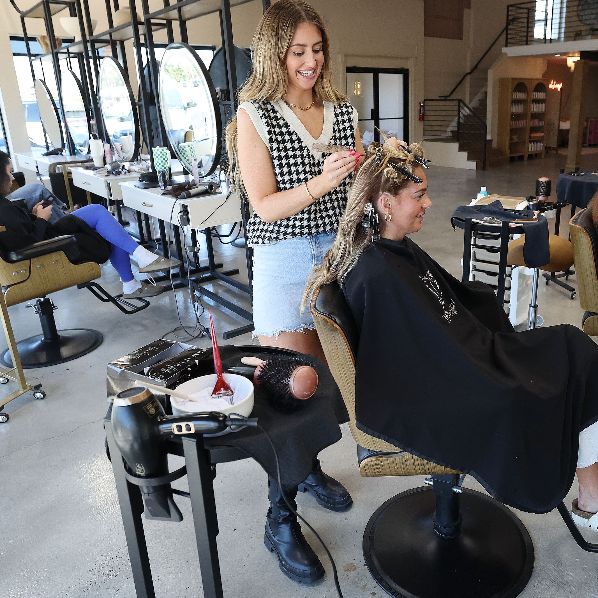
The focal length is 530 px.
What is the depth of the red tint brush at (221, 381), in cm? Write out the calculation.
Opposite edges: (210, 310), (215, 397)
Real span parallel to the image plane ≈ 16.7 cm
Span in the image = sqrt((215 - 210)^2 + (397 - 310)^2) = 87 px
Distance from the camera = focal length * real span / span in the image = 530 * 16.7 / 87 = 101.7 cm
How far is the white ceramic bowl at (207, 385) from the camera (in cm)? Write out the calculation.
Opposite edges: (170, 397), (253, 400)
Real span parallel to the image plane ≈ 15.6 cm
Span in the image = sqrt((253 - 170)^2 + (400 - 397)^2) = 83 px
Distance from the camera = focal length * real span / span in the image = 530 * 15.6 / 83 = 99.6 cm
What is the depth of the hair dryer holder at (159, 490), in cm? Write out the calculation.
Opposite edges: (125, 473), (186, 473)
Real span parallel to the image plane ≈ 10.9 cm
Span in the image = 186 - 125 = 61 px
Distance from the camera = focal length * real span / span in the image = 530 * 10.9 / 61 = 94.7 cm
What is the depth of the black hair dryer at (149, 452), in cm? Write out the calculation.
Opposite edges: (111, 423), (257, 423)
Real span parallel to the image plane ≈ 24.7 cm
Span in the image = 257 - 111 = 146 px
Distance from the camera = focal length * real span / span in the image = 530 * 24.7 / 146 = 89.7 cm
